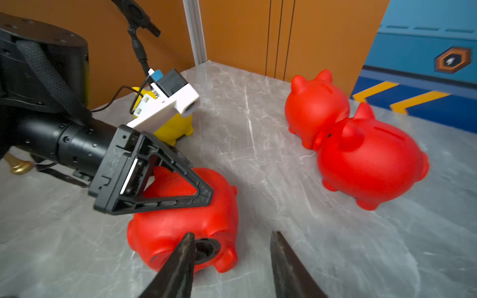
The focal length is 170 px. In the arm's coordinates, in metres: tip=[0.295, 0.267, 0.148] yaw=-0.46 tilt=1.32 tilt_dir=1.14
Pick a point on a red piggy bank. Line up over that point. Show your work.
Red piggy bank: at (371, 160)
Spot straight below the gripper: (243, 294)
Offset right in the picture: about 0.156 m
Offset up in the picture: about 0.100 m
Picture right, in the arm's axes = (cos(yaw), sin(yaw)) = (cos(-0.46), sin(-0.46)) = (0.896, -0.444)
Picture up, in the arm's axes = (-sin(yaw), cos(yaw)) = (0.444, 0.896)
Move = offset right * picture right + offset up * picture up = 0.156 * (0.896, -0.444) + 0.100 * (0.444, 0.896) = (0.184, 0.020) m
Goal = tip + move = (0.295, 0.267) + (0.184, 0.020) = (0.479, 0.287) m
Distance to move = sqrt(0.184^2 + 0.020^2) = 0.185 m
Lined up to begin with (within 0.02 m)? 0.185 >= 0.02, so no
